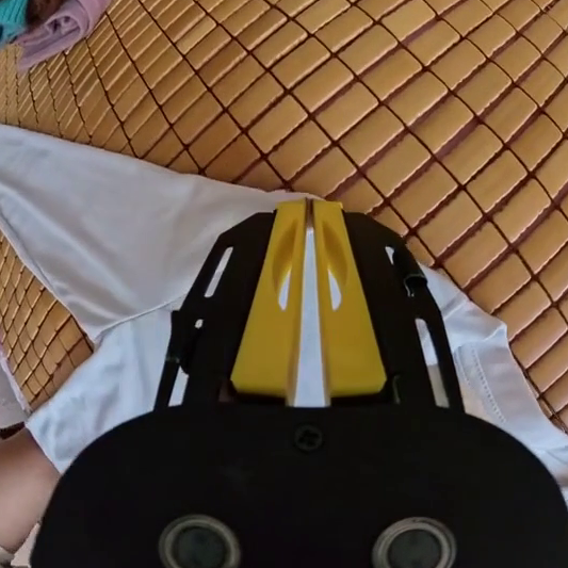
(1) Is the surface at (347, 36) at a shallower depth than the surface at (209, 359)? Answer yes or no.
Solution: no
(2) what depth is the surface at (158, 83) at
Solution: approximately 202 mm
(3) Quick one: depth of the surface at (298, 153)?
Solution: approximately 174 mm
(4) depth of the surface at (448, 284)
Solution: approximately 153 mm
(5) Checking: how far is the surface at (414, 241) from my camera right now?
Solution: approximately 163 mm
